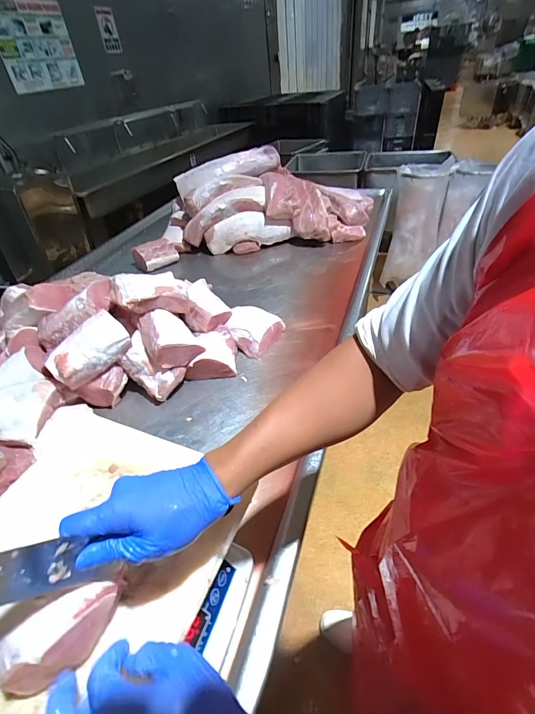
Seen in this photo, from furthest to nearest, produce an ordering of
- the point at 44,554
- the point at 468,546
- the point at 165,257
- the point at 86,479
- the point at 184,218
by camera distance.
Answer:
the point at 184,218, the point at 165,257, the point at 86,479, the point at 44,554, the point at 468,546

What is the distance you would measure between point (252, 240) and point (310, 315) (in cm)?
51.6

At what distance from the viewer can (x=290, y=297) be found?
112.8 cm

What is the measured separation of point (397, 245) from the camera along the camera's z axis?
2.446m

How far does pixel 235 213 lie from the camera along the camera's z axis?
1.401m

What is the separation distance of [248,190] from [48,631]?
4.819 feet

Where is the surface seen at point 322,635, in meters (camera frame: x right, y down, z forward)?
(0.172, 0.874, 1.119)

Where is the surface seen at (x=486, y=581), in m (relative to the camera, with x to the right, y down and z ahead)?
(0.107, 0.110, 0.174)

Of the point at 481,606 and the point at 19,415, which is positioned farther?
the point at 19,415

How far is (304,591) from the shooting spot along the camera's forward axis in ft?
4.102

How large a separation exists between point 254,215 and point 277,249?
162 millimetres

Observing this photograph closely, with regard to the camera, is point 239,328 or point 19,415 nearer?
point 19,415

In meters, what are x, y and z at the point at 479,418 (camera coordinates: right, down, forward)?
(0.129, 0.037, 0.216)

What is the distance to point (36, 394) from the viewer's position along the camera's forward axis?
2.421ft

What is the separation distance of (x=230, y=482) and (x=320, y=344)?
668mm

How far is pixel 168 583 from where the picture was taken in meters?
0.373

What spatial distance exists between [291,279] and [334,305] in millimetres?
258

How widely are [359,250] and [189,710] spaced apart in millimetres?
1489

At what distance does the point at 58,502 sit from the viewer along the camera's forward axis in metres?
0.457

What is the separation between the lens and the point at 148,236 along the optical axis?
1851 mm

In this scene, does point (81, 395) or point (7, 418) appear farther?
point (81, 395)

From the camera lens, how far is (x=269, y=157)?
1.562 metres

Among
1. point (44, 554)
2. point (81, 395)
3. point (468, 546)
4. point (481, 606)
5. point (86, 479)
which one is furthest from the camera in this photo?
point (81, 395)
